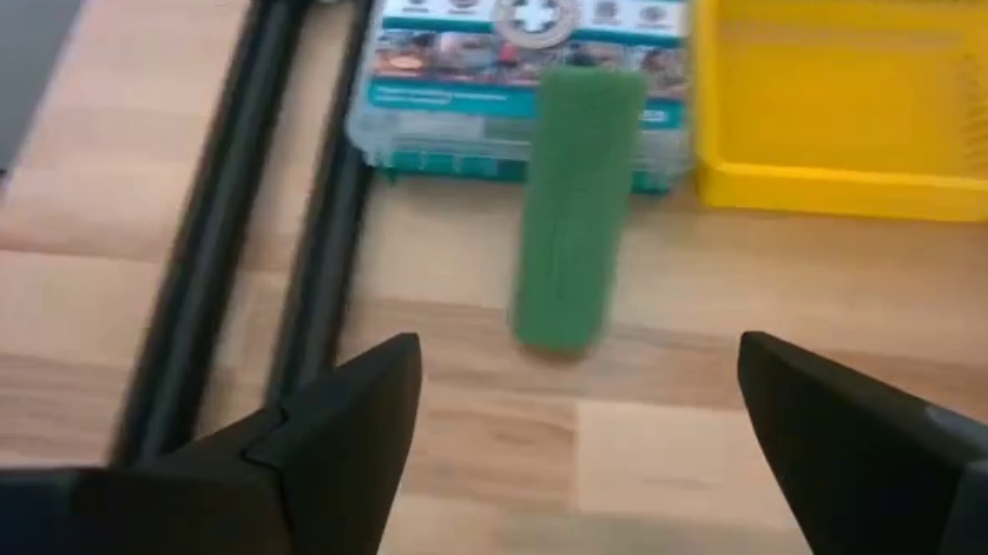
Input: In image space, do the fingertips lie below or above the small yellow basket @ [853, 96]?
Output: Below
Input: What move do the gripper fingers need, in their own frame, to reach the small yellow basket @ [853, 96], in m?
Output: Right by 0.15 meters, up by 0.04 meters, forward by 0.18 meters
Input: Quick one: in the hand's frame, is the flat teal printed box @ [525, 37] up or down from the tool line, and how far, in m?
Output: Up by 0.07 meters
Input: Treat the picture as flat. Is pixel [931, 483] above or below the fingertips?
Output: Below
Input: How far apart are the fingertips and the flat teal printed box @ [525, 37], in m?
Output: Roughly 0.17 meters
